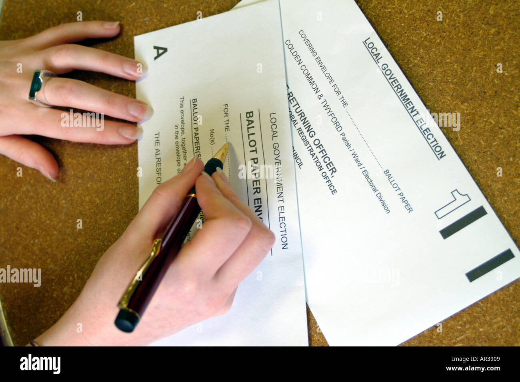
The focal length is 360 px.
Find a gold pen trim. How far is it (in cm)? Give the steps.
Location: (139, 276)
Edges: (121, 308), (161, 239)
Apparent span = sqrt((161 - 121)^2 + (308 - 239)^2) = 80 px
Real span: about 4.0 cm
Distance = focal length * real span / apparent span = 360 * 4.0 / 80 = 18.0 cm
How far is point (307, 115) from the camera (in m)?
0.265
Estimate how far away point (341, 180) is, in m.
0.258
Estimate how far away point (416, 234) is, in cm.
24.6
